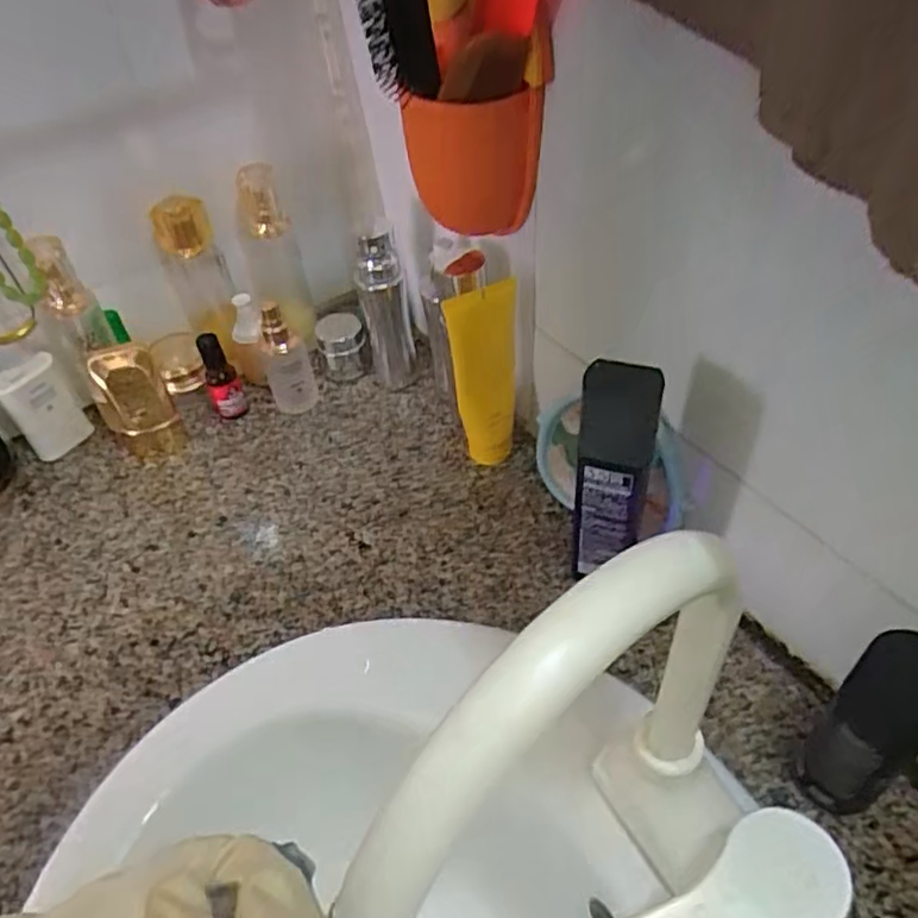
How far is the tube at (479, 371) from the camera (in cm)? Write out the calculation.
Edge pixels: (482, 286), (481, 465)
Physical span ≈ 14.6 cm
Span in pixels = sqrt((482 - 481)^2 + (465 - 286)^2) = 179 px
Focal length ≈ 740 px
Distance = focal length * physical span / span in pixels = 740 * 14.6 / 179 = 60.4 cm
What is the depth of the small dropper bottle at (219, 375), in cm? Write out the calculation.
Edge pixels: (203, 332), (236, 419)
Physical span ≈ 8.6 cm
Span in pixels = sqrt((236 - 203)^2 + (419 - 332)^2) = 93 px
Distance = focal length * physical span / span in pixels = 740 * 8.6 / 93 = 68.4 cm
